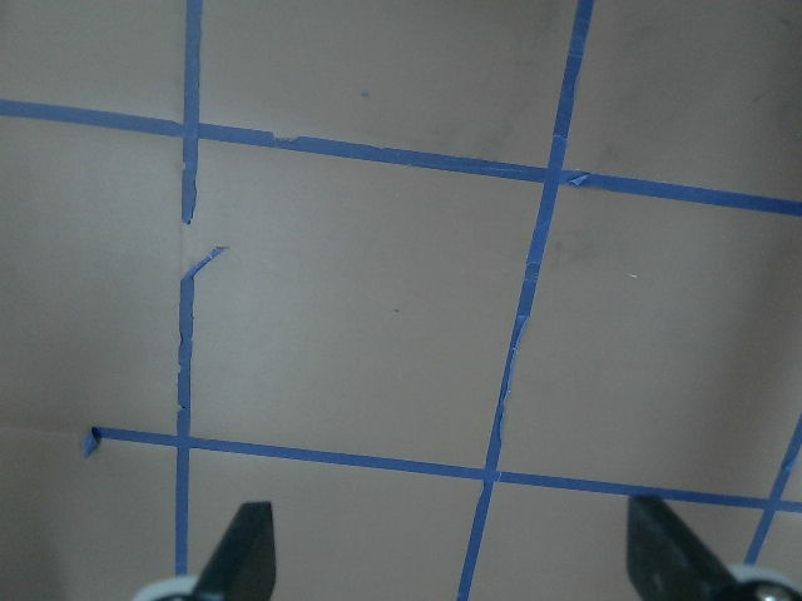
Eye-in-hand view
How much does the wrist need to advance for the fingertips to be even with the blue tape grid @ (191, 130)? In centimetres, please.

~23.5 centimetres.

How far must the end effector travel sideways and vertically to aim directly at the blue tape grid @ (191, 130)? In centimetres, please.

Left by 15.3 centimetres, up by 14.7 centimetres.

